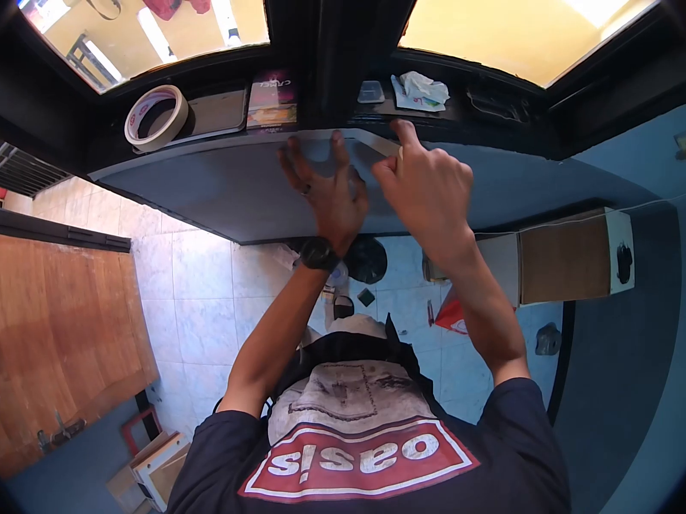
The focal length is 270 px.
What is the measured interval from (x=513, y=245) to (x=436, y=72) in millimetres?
1047

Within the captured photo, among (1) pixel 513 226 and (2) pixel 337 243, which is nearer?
(2) pixel 337 243

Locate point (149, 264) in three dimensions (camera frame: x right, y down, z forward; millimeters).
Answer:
(-1183, 49, 1309)

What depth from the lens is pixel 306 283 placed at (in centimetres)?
39.0

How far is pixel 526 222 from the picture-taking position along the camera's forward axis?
0.90 metres

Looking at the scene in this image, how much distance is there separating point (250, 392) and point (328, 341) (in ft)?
0.85

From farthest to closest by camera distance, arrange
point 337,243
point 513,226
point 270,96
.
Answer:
point 513,226 → point 337,243 → point 270,96

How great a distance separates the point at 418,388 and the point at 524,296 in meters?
0.96

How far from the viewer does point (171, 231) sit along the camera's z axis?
4.401ft

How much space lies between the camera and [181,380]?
1.29 metres

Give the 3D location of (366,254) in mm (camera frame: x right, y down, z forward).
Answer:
(118, -15, 1327)

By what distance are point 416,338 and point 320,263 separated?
124.1 cm

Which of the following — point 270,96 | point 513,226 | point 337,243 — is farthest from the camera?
point 513,226

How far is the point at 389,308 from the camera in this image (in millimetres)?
1418

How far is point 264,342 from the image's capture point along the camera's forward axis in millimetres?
338

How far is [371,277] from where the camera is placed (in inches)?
54.13

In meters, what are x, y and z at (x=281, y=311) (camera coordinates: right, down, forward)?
(-0.089, 0.079, 0.373)

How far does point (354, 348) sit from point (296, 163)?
0.36 metres

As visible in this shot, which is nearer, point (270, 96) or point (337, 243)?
point (270, 96)

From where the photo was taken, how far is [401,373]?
0.38 m

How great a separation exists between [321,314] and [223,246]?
26.32 inches

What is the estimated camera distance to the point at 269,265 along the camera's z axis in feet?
4.57
